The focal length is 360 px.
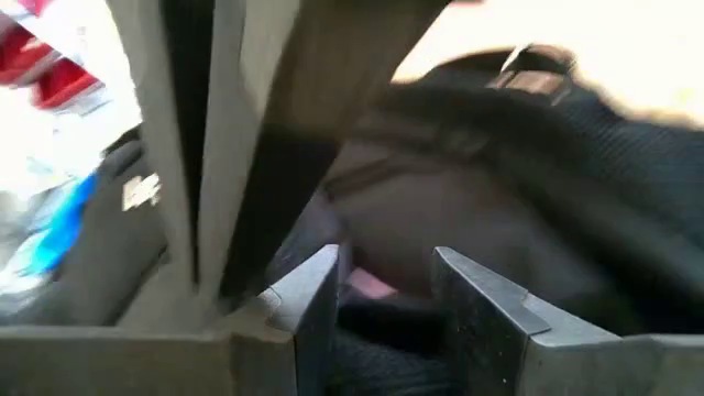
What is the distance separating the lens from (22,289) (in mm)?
2086

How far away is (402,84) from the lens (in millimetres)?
222

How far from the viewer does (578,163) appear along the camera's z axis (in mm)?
160

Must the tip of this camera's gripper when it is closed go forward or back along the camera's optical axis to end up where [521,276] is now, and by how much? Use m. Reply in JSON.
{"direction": "forward", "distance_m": 0.036}

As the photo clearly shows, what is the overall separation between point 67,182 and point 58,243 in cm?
72.5

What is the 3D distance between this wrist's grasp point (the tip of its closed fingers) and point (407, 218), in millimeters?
75

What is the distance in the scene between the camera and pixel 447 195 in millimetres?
184

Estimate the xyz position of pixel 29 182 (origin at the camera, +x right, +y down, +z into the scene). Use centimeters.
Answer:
(-250.1, -14.7, 270.0)

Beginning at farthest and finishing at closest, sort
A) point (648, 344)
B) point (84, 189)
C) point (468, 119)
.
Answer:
point (84, 189), point (468, 119), point (648, 344)

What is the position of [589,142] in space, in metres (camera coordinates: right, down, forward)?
(0.106, -0.027, 0.159)

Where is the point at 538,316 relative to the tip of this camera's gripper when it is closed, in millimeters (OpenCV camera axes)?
(22, 1, -47)

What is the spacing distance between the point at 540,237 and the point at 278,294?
0.417 feet

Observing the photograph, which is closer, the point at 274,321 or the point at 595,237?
the point at 274,321

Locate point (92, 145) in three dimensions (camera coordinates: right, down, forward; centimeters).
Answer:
(-197.5, -41.8, 265.3)

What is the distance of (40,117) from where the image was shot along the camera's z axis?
9.415 ft

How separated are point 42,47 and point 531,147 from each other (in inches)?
136.78

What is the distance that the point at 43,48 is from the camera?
2528 mm

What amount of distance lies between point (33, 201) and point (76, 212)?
88.6 centimetres

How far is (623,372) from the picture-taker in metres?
0.039

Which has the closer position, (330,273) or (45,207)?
(330,273)

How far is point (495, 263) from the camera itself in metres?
0.153

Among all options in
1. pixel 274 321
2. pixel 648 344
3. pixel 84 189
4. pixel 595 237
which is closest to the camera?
pixel 648 344

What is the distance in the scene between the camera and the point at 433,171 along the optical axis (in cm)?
19.7

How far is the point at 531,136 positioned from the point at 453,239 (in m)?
0.066

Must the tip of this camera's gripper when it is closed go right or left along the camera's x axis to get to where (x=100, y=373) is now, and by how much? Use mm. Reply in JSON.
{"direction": "left", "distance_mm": 36}

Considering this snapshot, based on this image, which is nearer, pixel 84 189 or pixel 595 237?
pixel 595 237

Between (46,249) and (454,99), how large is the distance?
2.532 meters
